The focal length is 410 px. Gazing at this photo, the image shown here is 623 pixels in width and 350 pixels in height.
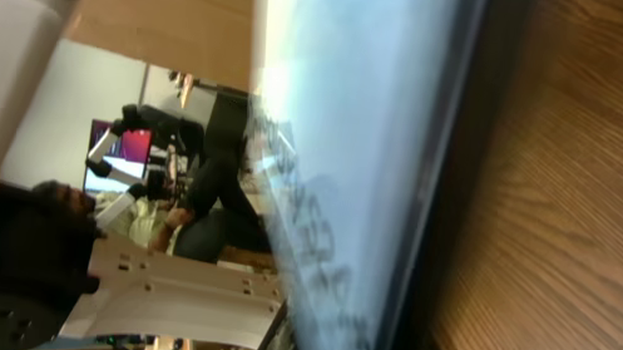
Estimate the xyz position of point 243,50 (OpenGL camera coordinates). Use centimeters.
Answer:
(-13.6, 25.2, -83.0)

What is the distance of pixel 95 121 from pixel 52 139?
857 mm

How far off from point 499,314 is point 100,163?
2.674m

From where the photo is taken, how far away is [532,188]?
37.2 centimetres

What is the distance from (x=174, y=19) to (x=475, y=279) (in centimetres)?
66.8

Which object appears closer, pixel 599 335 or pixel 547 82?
pixel 599 335

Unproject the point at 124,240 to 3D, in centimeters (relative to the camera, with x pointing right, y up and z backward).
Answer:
(-14.6, -5.1, -32.7)

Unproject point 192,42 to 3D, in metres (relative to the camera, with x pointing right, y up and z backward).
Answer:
(-0.225, 0.253, -0.784)

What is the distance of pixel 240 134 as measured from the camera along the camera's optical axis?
3.887 m

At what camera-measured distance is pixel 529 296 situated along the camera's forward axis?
355mm

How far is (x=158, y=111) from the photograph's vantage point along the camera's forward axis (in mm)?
3434

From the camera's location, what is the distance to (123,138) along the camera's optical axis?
288.7 centimetres

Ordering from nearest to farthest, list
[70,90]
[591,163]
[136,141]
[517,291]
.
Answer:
[591,163] < [517,291] < [136,141] < [70,90]

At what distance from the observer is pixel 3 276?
0.257 meters

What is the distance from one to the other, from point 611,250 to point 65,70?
4.195 metres

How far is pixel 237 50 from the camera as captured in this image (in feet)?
2.707

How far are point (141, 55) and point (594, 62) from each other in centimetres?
71.2

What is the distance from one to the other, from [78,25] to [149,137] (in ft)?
8.066

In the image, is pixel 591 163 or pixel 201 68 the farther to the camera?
pixel 201 68

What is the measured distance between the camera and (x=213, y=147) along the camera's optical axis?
3799 millimetres

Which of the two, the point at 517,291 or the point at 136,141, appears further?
the point at 136,141

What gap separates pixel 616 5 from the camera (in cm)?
32.8

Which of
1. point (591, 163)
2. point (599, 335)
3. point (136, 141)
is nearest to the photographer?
point (599, 335)
